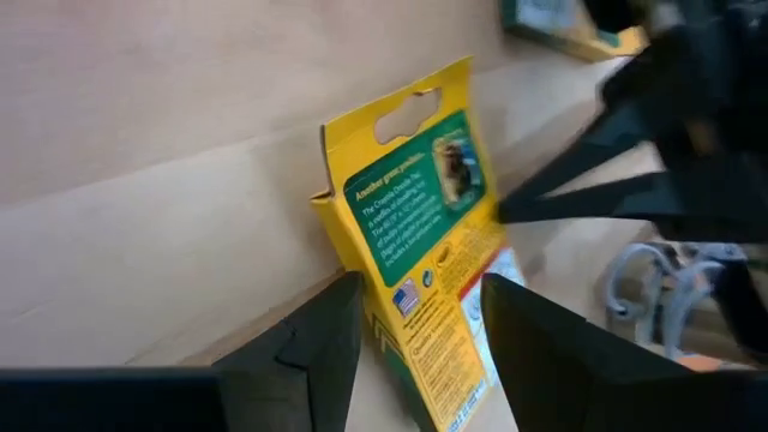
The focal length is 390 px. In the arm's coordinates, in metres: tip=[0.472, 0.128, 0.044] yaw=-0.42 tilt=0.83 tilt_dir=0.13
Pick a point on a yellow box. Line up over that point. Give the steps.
Yellow box: pixel (419, 228)
Where the gripper would land: (405, 285)
Error right in the image ≈ 0.005 m
Error up in the image ≈ 0.016 m
Image right, in the arm's axes = (cos(yaw), sin(yaw)) = (cos(-0.42), sin(-0.42)) = (0.913, -0.408)
Image up, in the arm's axes = (-sin(yaw), cos(yaw)) = (0.408, 0.913)
Move = error right × image right + error up × image up = 0.005 × (0.913, -0.408) + 0.016 × (0.408, 0.913) = (0.011, 0.013) m
Goal = tip + move = (0.472, 0.128) + (0.011, 0.013) = (0.483, 0.141) m
Distance to move = √(0.011² + 0.013²) = 0.017 m
Lined up already (within 0.02 m)? 0.017 < 0.02, so yes
